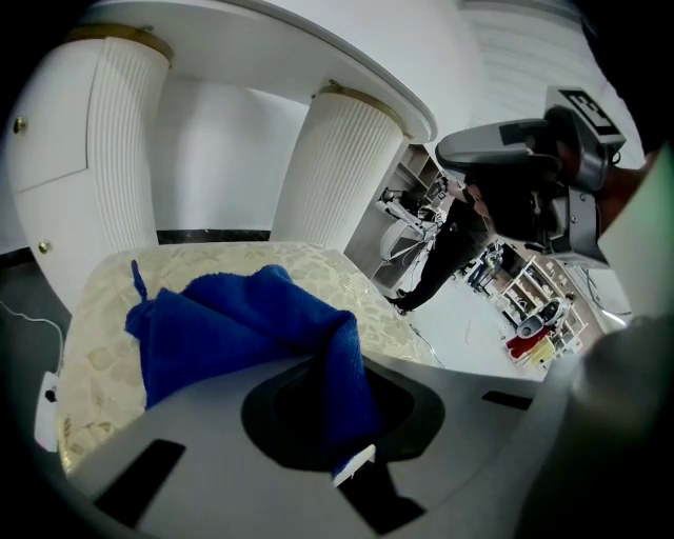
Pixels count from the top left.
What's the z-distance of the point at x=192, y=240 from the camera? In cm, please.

Its depth is about 62.7cm.

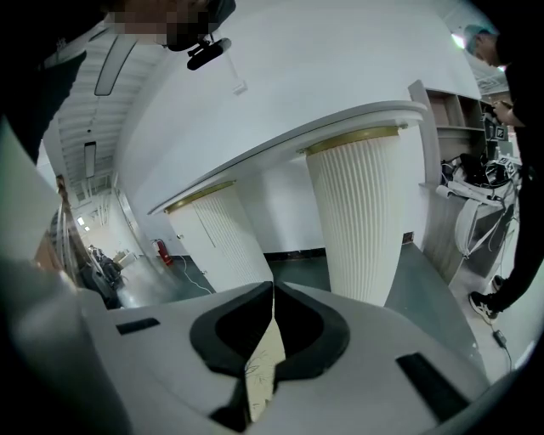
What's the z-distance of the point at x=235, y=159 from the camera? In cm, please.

Its depth is about 28.0cm.

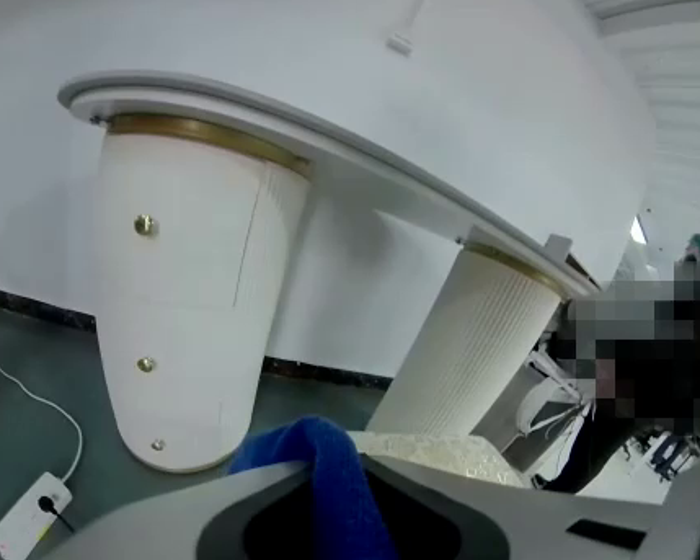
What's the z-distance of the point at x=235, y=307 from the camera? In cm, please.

Its depth is about 38.0cm.

